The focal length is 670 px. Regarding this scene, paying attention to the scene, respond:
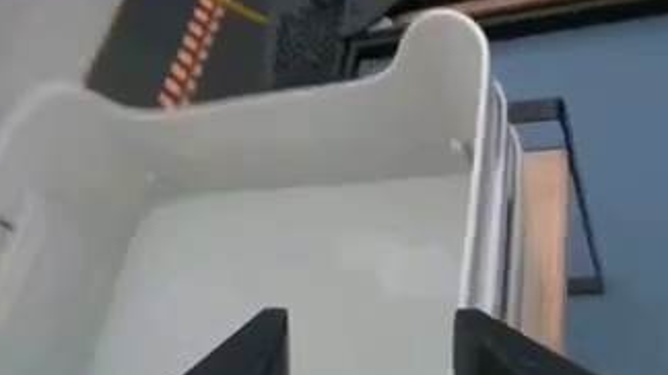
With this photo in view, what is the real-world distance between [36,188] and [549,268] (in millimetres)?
244

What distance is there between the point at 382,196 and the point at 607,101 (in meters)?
0.246

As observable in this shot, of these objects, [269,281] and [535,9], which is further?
[535,9]

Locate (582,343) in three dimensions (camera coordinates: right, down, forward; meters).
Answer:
(0.150, 0.094, 0.403)

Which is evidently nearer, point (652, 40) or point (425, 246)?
point (425, 246)

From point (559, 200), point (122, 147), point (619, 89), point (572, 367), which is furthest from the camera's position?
point (619, 89)

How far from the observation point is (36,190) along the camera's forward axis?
0.325 metres

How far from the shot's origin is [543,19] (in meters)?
0.541

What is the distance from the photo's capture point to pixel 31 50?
241.8 centimetres

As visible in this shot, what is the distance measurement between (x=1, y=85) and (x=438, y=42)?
97.26 inches

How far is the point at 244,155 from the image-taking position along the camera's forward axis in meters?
0.342

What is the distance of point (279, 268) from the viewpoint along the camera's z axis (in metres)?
0.327

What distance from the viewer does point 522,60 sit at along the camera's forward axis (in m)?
0.541

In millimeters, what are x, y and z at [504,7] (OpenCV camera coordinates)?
(140, -148, 562)

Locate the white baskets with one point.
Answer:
[248, 295]

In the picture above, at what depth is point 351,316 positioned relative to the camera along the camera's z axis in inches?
11.76

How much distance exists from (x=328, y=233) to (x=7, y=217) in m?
0.154

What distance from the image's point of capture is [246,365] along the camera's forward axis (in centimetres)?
7.9
